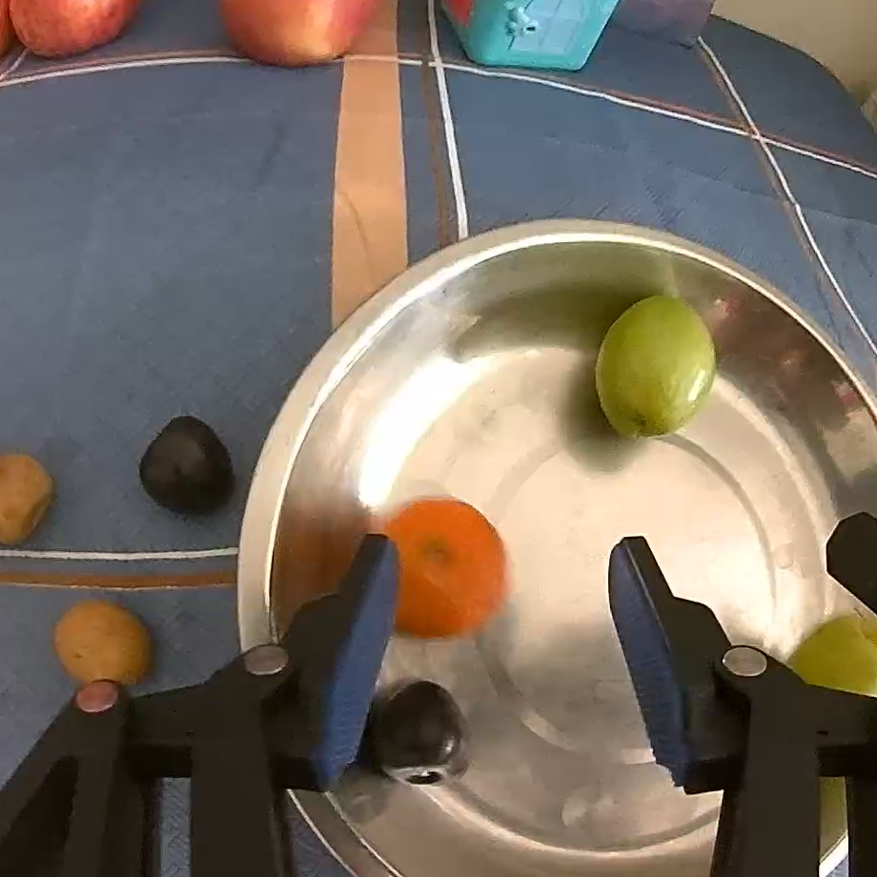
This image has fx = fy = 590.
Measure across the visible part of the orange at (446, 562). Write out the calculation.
Physical size ≈ 3.6 cm
Edge pixels: (438, 498), (455, 635)
Size in the image = √((455 - 438)² + (635 - 498)²) = 138 px
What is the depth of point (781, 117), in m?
0.340
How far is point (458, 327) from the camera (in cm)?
17.9
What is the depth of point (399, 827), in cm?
11.3
